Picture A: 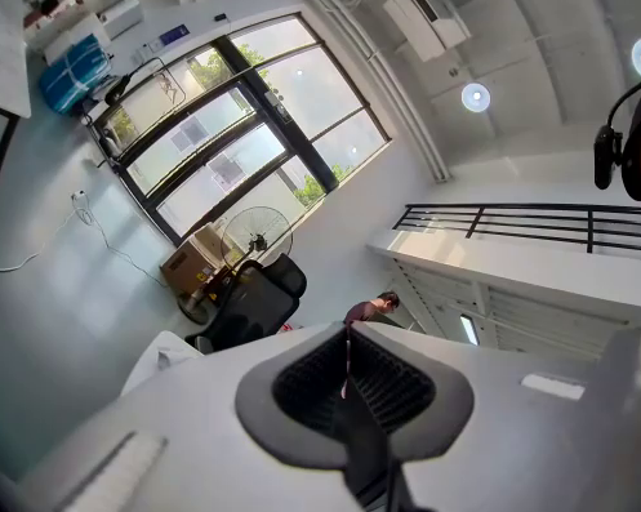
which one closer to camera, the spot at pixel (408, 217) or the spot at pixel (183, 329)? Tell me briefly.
Looks like the spot at pixel (183, 329).
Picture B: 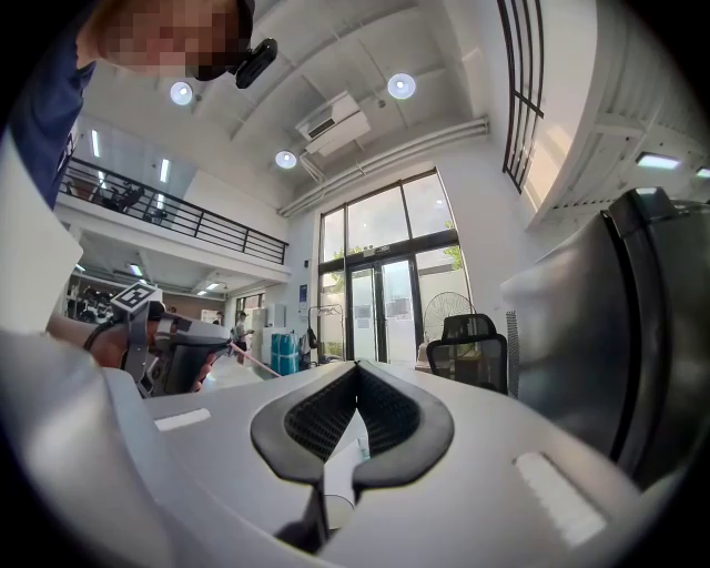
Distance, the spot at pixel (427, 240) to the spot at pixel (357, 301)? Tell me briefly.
Approximately 2.01m.
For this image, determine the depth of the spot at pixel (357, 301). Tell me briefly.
Somewhere near 3.83m.
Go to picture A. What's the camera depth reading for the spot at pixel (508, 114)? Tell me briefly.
It's 2.16m away.
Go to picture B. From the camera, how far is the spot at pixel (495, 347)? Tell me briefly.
Estimated at 0.80m.
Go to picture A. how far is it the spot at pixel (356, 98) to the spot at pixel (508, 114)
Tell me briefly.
About 3.24m.
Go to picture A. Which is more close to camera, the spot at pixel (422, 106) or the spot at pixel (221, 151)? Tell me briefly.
the spot at pixel (221, 151)
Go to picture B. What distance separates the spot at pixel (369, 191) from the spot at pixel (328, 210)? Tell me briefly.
1.38m or so.
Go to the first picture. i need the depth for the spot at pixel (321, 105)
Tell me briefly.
It's 2.94m away.
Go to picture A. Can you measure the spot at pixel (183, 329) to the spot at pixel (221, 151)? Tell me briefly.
They're about 2.49m apart.
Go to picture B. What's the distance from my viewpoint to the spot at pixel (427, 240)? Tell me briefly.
Close to 3.14m.
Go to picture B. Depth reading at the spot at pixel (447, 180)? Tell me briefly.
It's roughly 2.87m from the lens.
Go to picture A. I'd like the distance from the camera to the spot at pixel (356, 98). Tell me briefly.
Maybe 3.13m.
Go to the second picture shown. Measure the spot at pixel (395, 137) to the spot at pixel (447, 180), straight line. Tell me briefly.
It comes to 2.02m.
